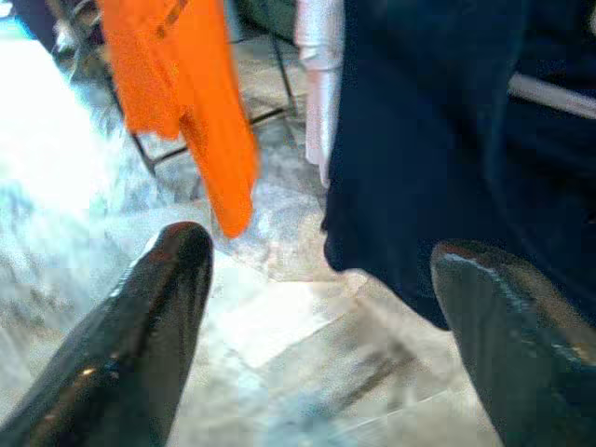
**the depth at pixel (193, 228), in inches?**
3.6

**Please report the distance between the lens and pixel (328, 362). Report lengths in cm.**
77.2

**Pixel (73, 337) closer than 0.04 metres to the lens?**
No.

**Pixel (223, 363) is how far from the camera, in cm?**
78.6

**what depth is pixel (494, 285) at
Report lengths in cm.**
7.3

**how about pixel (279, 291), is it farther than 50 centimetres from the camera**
Yes.

